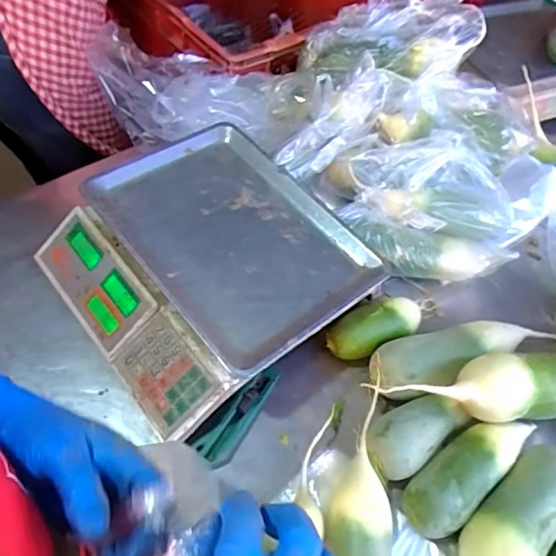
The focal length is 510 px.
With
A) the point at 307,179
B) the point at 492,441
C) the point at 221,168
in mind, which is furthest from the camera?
the point at 307,179

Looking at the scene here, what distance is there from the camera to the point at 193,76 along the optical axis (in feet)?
2.666

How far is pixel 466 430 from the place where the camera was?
22.49 inches

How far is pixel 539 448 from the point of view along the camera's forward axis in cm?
56.3

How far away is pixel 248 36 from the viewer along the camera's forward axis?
1.235 m

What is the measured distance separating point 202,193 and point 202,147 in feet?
0.269

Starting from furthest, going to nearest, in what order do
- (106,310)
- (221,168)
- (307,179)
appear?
(307,179)
(221,168)
(106,310)

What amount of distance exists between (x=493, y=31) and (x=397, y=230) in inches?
19.93

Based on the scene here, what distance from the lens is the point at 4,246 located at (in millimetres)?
689

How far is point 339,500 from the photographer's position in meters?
0.510

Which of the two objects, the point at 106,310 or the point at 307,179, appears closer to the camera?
the point at 106,310

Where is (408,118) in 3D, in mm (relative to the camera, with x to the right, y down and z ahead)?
(191, -232, 739)

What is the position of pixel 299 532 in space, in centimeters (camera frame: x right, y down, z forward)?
(1.1, 12.7, 25.3)

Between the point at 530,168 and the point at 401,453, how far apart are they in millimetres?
561

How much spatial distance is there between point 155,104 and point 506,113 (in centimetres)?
50.2

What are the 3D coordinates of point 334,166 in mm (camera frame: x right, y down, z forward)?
(86, -171, 777)

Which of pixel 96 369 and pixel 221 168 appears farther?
pixel 221 168

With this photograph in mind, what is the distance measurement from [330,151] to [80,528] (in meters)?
0.599

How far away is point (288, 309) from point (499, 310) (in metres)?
0.351

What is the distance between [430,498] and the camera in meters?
0.510

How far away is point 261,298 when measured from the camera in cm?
58.8

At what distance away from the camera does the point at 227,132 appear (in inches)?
28.83
